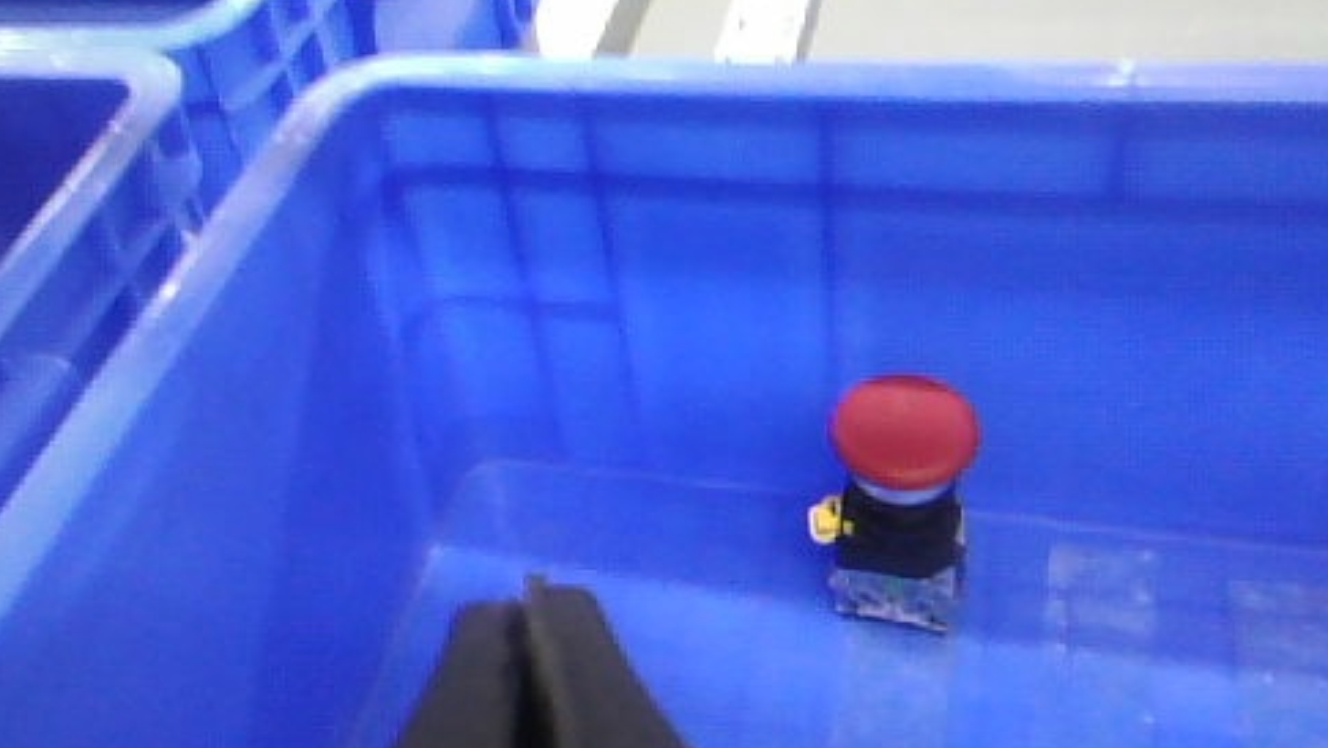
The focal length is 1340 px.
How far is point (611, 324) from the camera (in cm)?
39.7
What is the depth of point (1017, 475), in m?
0.390
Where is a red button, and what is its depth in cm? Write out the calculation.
Location: (902, 428)
Opposite edges: (831, 432), (978, 432)
Apparent size = 978 − 831 = 147 px
Real size ≈ 3.7 cm
Depth = focal length × real size / apparent size = 1340 × 3.7 / 147 = 33.7 cm
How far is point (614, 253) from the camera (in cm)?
37.8
